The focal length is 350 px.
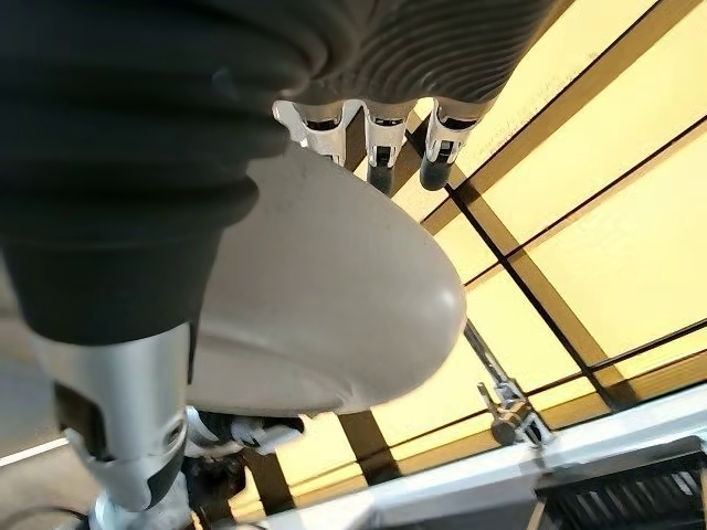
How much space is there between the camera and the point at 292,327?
4.06 inches

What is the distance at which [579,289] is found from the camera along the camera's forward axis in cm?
83.8

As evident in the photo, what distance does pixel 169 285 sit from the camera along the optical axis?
0.199ft

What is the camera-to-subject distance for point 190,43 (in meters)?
0.044

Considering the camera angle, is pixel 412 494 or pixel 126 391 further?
pixel 412 494

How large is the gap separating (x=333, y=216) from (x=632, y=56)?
963mm

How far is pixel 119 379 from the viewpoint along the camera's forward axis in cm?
6.5

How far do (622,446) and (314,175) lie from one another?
2.289 feet

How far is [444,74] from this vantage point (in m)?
0.083

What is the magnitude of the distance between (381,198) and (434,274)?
0.118 ft

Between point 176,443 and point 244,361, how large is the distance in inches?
1.36

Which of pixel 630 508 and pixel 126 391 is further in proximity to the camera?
pixel 630 508

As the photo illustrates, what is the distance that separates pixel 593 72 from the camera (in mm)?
739

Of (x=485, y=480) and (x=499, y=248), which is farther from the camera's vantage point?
(x=499, y=248)

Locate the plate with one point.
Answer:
(322, 298)

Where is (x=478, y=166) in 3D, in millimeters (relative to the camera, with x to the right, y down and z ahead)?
(381, -313, 922)

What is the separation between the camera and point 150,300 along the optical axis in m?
0.060

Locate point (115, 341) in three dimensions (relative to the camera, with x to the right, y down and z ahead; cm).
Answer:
(-3.8, 1.0, 6.1)
